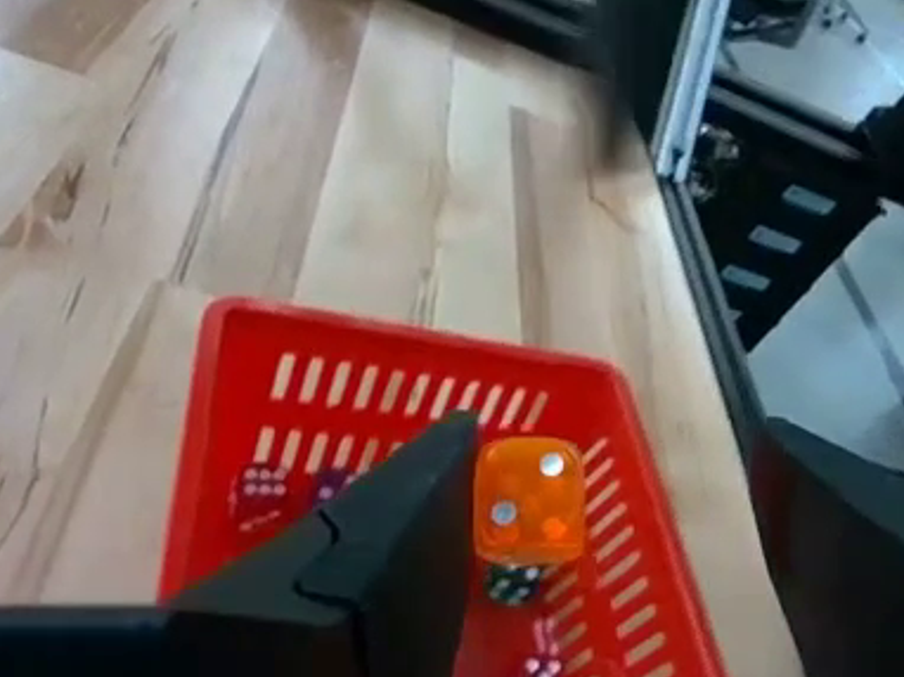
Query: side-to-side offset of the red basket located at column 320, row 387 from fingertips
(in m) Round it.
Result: left: 0.07
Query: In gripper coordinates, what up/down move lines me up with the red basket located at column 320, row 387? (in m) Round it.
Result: down: 0.03
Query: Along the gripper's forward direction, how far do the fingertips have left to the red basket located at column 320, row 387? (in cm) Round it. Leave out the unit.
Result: 9
